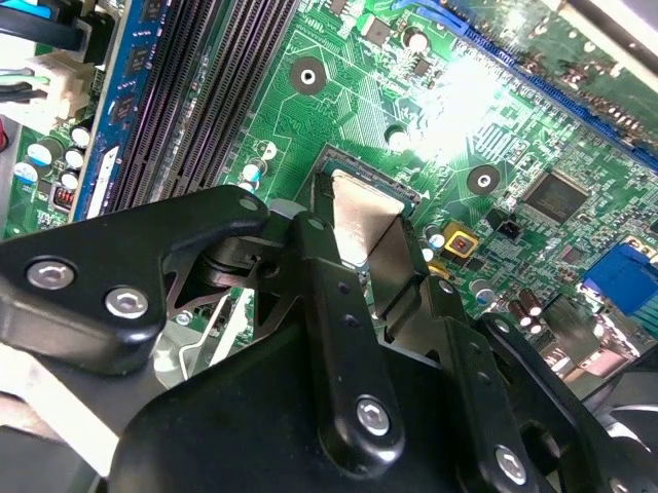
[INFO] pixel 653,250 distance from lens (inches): 6.6
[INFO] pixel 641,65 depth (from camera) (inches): 2.7
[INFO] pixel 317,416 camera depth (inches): 2.6
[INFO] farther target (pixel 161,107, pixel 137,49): pixel 161,107
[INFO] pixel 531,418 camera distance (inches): 4.0
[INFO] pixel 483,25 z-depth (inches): 4.1
